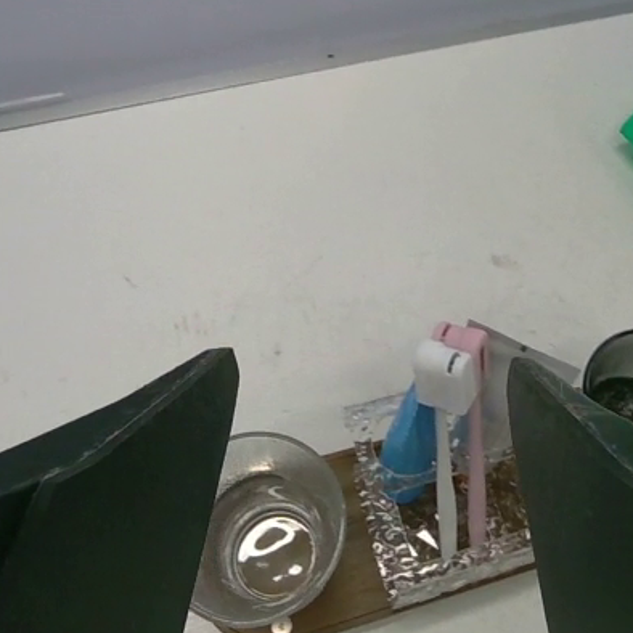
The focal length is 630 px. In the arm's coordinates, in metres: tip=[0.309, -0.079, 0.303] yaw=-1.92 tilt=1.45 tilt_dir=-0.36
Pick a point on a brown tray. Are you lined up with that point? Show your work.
Brown tray: at (352, 601)
Spot straight below the gripper: (360, 561)
Gap right in the image ≈ -0.004 m
Gap up in the image ≈ -0.022 m
Image right, in the arm's axes = (cos(yaw), sin(yaw)) = (cos(-1.92), sin(-1.92)) = (-0.342, -0.940)
Image up, in the arm's axes = (-sin(yaw), cos(yaw)) = (0.940, -0.342)
Move = gap right × image right + gap up × image up = -0.004 × (-0.342, -0.940) + (-0.022) × (0.940, -0.342) = (-0.019, 0.011) m
New position = tip + move = (0.309, -0.079) + (-0.019, 0.011) = (0.290, -0.068) m
Length of the move = √((-0.019)² + 0.011²) = 0.022 m
Lined up (within 0.02 m)? 0.022 ≥ 0.02, so no
